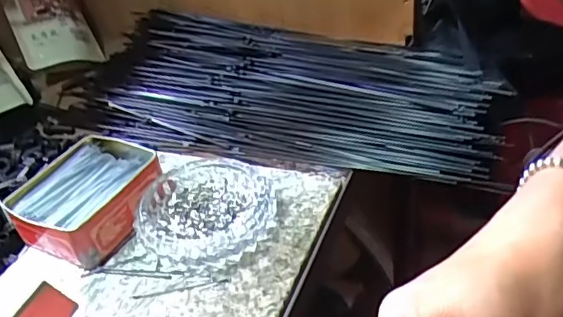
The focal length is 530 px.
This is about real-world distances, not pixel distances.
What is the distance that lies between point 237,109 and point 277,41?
0.162 metres

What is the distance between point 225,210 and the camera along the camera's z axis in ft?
1.632

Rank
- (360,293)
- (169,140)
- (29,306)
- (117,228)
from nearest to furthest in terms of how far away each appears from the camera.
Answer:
(29,306), (117,228), (169,140), (360,293)

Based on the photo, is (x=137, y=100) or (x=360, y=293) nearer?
(x=137, y=100)

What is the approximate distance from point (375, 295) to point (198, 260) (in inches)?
33.59

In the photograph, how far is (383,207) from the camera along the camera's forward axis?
121.0cm

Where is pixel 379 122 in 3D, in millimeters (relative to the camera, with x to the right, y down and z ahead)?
(109, -40, 593)

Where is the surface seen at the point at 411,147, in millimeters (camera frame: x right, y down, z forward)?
(136, -12, 560)

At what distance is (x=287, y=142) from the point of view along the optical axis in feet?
1.982

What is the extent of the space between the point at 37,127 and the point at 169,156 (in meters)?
0.246

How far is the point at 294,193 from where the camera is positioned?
0.525 m

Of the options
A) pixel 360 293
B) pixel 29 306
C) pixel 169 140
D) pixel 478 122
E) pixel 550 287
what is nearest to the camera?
pixel 550 287

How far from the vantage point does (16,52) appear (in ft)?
2.628

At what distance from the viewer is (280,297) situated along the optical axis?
424mm

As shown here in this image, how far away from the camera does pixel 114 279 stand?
0.467 metres

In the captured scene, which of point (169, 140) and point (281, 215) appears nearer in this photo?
point (281, 215)

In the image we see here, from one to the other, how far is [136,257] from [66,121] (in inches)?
13.12

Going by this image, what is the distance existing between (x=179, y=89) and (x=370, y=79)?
256 millimetres

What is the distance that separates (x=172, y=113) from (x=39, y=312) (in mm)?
315

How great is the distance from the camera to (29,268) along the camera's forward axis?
49.8cm

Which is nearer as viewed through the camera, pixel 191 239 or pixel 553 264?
pixel 553 264

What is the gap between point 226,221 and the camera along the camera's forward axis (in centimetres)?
48.4

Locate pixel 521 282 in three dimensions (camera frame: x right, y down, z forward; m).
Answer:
(0.096, 0.049, 0.214)
